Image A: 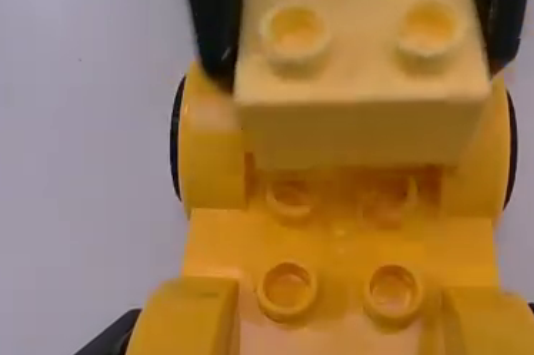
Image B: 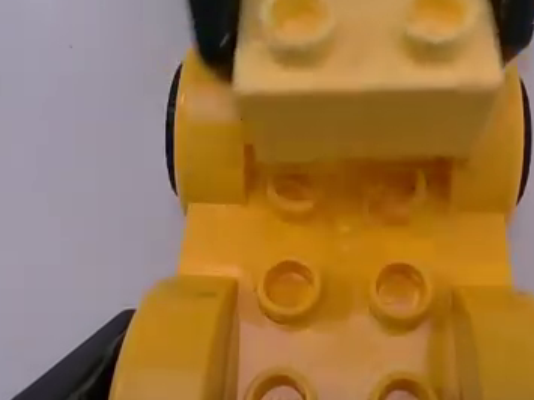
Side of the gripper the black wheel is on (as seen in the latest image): right
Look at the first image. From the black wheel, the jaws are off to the left as seen in the photo.
